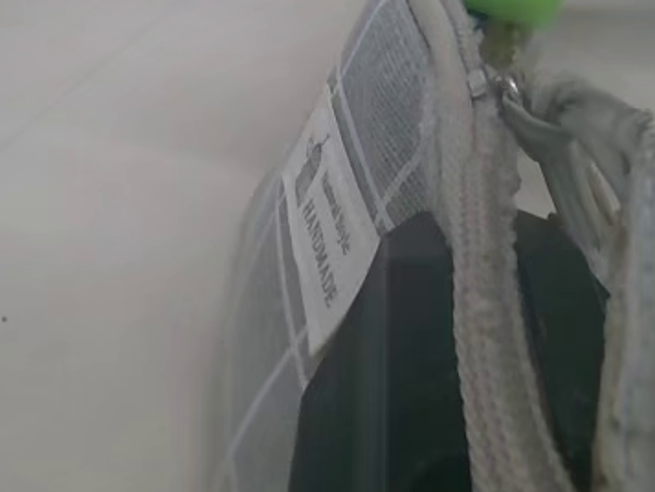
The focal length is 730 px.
How far into the scene is the spot at 433,241, counting from the camera in inches? Use a full sentence.
The estimated depth of the spot at 433,241 from the camera is 2.9 in.
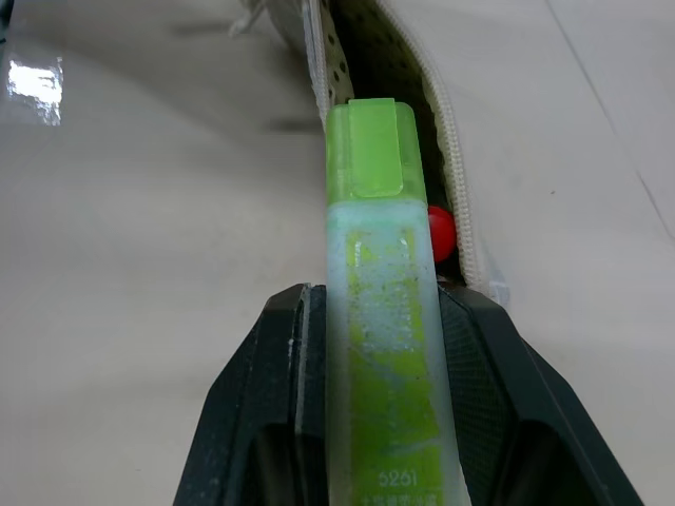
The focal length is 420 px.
How far into the scene is the spot at 423,336, counting from the camera in inches? Use a full sentence.
The estimated depth of the spot at 423,336 from the camera is 3.3 in.
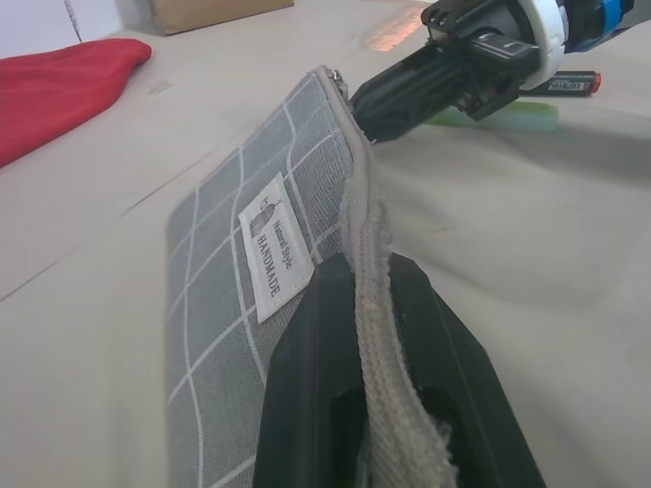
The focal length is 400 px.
How far into the scene is the spot at 577,404, counting from the camera in inches? Use a full sentence.
The estimated depth of the spot at 577,404 from the camera is 5.5 in.
